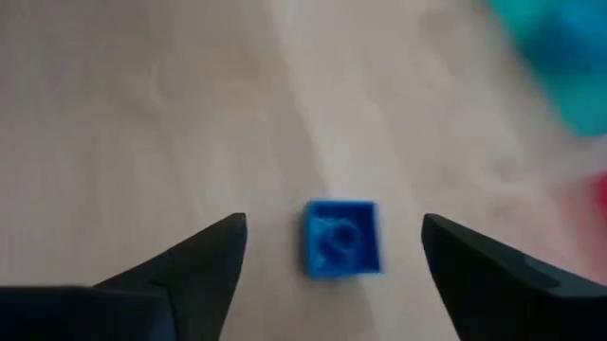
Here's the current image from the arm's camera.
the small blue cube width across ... 1.4 inches
